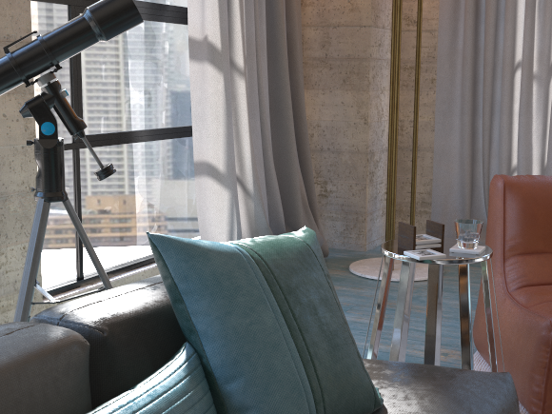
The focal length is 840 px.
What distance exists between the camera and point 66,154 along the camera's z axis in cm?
382

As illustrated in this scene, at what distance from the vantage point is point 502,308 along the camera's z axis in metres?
3.17

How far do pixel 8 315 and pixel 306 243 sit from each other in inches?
75.7

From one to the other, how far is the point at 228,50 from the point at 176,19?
1.04ft

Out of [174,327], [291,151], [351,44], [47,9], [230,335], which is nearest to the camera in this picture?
[230,335]

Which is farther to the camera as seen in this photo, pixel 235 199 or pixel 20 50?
pixel 235 199

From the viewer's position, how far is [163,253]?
171 cm

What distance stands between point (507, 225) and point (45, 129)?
5.82 feet

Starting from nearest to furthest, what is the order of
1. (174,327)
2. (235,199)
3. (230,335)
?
(230,335), (174,327), (235,199)

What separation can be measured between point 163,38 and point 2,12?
1.15 m

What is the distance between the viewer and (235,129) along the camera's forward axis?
4.57 meters

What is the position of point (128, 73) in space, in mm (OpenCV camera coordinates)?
(-707, -641, 4150)

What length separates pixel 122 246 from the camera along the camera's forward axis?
13.8 feet

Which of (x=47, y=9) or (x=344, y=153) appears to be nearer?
(x=47, y=9)

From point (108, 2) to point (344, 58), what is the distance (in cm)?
291

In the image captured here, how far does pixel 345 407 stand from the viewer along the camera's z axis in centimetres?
179

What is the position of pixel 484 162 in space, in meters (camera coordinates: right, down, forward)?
(1.33, -0.29, 5.30)

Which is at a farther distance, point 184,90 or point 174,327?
point 184,90

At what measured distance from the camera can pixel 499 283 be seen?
3.27m

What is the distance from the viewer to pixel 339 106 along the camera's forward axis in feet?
17.9

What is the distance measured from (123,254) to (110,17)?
69.9 inches

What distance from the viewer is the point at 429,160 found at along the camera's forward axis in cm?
577

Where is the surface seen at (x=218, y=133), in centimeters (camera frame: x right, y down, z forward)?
(-30, -38, 446)
